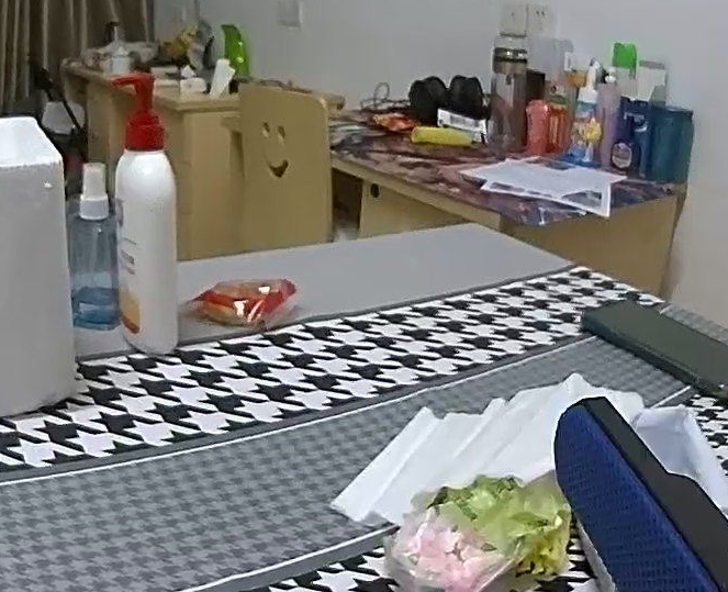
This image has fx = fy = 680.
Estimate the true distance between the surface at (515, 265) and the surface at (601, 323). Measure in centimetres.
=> 17.7
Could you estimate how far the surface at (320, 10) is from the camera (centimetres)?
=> 217.5
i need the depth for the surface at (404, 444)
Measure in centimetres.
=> 39.4
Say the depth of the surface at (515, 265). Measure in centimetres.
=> 71.9
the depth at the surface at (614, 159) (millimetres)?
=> 1268
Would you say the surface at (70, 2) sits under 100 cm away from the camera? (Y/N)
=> N
